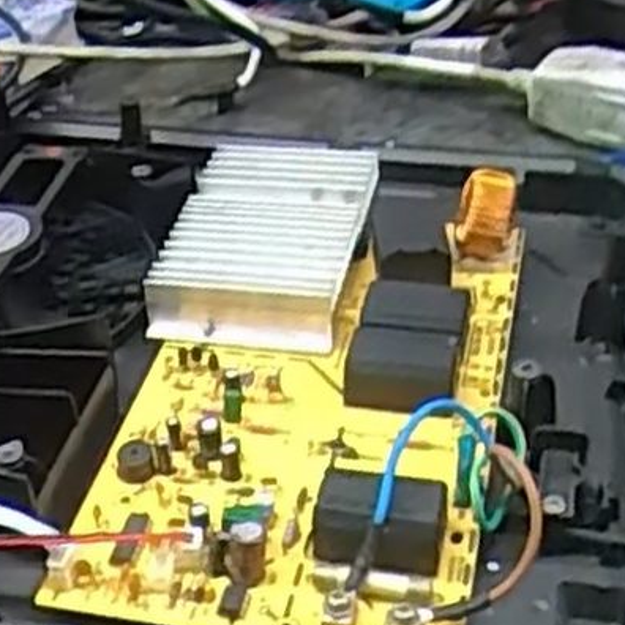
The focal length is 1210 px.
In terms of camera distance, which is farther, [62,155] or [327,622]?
[62,155]

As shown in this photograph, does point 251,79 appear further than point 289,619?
Yes

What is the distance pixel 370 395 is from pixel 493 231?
0.307 feet

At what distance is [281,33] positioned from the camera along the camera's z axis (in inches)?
26.32

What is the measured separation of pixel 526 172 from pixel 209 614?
0.276 metres

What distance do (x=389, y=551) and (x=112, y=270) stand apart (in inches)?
8.23

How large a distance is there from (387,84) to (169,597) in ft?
1.252

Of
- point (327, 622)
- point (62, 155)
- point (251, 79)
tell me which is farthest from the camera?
point (251, 79)

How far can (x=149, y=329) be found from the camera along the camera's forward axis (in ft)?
1.456

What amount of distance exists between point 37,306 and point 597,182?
0.242 meters

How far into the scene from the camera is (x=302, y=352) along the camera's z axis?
43.6 centimetres

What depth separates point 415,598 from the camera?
1.100 feet

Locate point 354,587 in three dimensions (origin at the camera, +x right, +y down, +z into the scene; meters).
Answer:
(0.011, 0.077, 0.337)

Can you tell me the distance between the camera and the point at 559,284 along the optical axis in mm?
482

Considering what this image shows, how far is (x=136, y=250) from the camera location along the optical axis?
510mm

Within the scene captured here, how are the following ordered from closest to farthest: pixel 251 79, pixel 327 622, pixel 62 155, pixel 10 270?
pixel 327 622, pixel 10 270, pixel 62 155, pixel 251 79

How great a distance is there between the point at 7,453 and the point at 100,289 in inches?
5.38

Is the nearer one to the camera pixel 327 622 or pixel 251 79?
pixel 327 622

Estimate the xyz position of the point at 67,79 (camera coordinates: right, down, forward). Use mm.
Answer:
(-131, -125, 641)

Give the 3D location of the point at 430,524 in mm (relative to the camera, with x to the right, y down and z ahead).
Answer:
(33, 60, 342)

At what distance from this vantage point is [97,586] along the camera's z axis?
1.141 ft

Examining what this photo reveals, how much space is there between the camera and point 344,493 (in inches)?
13.80

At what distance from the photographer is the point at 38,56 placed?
0.626 metres
